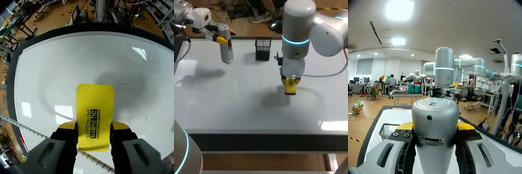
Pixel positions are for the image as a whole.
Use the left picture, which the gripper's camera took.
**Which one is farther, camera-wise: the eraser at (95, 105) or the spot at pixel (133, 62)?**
spot at pixel (133, 62)

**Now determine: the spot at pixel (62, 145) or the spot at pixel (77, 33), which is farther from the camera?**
spot at pixel (77, 33)

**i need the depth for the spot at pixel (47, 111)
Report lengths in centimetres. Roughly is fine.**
18

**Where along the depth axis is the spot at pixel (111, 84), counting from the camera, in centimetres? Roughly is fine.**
16

